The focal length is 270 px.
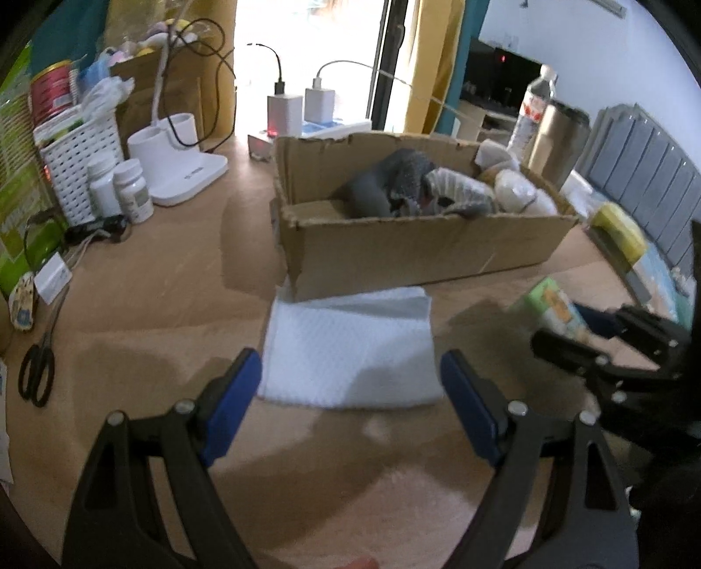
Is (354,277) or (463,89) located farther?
(463,89)

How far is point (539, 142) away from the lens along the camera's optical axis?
29.6 cm

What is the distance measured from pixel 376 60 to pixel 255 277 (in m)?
1.225

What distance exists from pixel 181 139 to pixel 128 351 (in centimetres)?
23.3

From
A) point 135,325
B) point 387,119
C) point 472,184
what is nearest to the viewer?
point 135,325

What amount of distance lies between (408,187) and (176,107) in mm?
318

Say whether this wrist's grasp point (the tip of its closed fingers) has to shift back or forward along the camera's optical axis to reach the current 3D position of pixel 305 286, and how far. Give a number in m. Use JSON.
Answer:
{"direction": "forward", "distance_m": 0.021}

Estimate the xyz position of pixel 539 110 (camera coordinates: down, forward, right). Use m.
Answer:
(-0.311, 0.314, 0.346)

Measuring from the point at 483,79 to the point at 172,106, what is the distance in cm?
176.3

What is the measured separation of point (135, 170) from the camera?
0.568 ft

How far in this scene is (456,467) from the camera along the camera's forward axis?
0.113 metres

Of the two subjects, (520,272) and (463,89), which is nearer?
(520,272)

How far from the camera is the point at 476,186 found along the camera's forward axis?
19.6cm

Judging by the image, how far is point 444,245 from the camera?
151 mm

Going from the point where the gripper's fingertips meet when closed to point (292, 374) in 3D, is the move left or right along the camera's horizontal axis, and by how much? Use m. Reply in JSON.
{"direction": "left", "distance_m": 0.029}

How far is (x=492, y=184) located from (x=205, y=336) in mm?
275

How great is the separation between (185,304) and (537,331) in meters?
0.226

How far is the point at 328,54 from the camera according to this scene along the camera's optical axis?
122.2cm

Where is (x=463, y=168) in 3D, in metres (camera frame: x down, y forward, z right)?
(-0.124, 0.252, 0.125)

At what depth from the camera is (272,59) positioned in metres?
1.432

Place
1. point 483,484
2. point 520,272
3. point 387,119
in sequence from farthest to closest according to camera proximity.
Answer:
1. point 387,119
2. point 520,272
3. point 483,484

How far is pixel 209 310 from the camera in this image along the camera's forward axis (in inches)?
6.31

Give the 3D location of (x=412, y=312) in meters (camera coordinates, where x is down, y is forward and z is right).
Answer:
(0.019, 0.174, 0.043)

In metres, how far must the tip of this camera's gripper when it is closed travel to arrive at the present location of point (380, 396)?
0.033

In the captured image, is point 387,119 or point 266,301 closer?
point 266,301

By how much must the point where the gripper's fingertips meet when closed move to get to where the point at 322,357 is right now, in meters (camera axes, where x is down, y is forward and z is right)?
(0.007, 0.015, -0.014)

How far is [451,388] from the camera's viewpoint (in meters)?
0.099
